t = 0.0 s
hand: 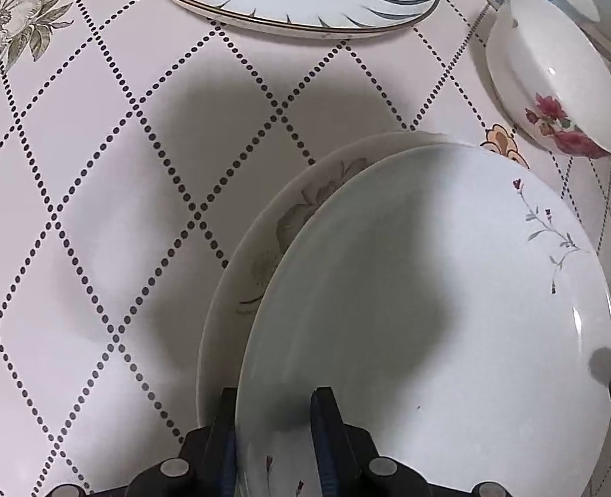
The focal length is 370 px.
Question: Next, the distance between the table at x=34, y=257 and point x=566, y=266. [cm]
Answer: 25.5 cm

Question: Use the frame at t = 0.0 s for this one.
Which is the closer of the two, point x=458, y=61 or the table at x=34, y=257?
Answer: The table at x=34, y=257

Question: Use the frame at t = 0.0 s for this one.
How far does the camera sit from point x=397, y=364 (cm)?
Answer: 13.6 cm

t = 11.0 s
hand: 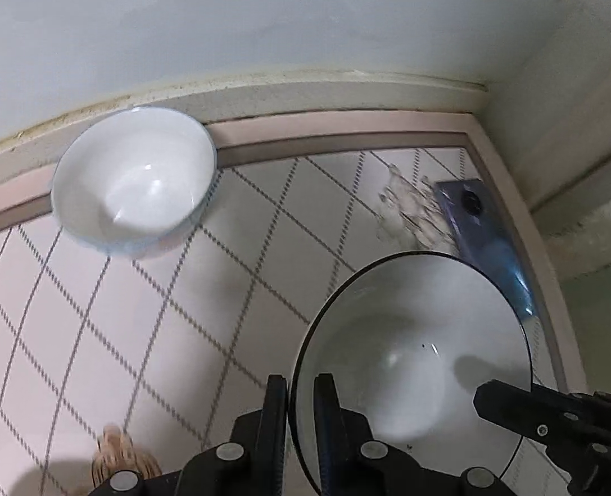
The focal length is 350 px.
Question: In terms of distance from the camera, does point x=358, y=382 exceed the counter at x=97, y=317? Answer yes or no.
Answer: No

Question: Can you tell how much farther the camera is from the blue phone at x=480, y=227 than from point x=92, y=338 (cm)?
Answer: 10.8 cm

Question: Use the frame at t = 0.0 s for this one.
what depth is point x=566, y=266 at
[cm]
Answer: 15.4 cm

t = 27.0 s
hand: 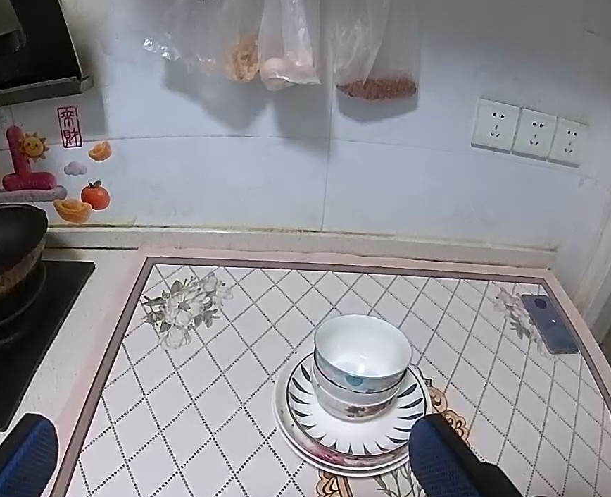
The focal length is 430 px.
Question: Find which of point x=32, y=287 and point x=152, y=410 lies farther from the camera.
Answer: Point x=32, y=287

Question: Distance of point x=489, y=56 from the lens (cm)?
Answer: 64.6 cm

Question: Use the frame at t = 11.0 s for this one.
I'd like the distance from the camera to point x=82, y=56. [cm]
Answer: 19.6 cm

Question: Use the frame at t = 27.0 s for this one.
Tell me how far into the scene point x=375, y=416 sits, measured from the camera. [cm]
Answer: 51.2 cm

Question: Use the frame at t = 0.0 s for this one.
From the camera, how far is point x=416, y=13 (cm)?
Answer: 18.6 cm

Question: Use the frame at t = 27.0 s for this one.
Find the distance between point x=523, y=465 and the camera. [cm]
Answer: 48.0 cm

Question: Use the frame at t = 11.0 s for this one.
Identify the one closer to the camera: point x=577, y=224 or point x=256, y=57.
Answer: Point x=256, y=57

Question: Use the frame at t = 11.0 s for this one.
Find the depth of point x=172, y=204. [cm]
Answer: 26.4 cm

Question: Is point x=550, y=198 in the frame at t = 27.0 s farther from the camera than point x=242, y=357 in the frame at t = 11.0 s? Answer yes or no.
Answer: Yes

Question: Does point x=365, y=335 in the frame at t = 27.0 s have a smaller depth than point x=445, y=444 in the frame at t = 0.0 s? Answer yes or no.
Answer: No

